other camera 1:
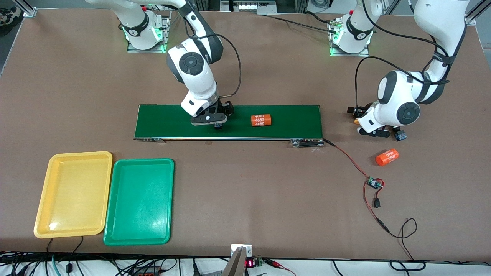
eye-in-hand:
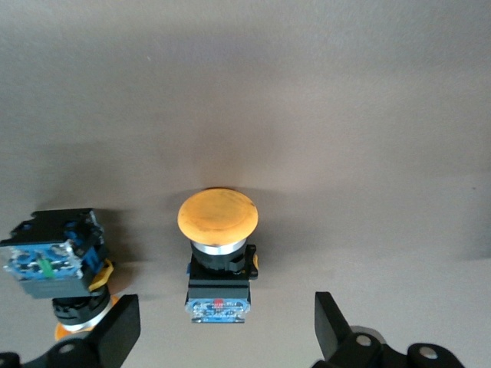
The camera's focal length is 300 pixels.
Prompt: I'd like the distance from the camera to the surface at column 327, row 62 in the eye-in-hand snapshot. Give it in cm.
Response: Depth: 12.9cm.

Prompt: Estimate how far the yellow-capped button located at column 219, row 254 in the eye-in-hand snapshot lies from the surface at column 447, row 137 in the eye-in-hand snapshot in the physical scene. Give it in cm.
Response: About 12.9cm, straight-line.

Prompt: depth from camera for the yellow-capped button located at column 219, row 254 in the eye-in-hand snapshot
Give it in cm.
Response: Looks like 14.4cm.

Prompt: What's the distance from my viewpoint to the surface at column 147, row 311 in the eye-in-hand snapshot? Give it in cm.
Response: Maybe 21.5cm.

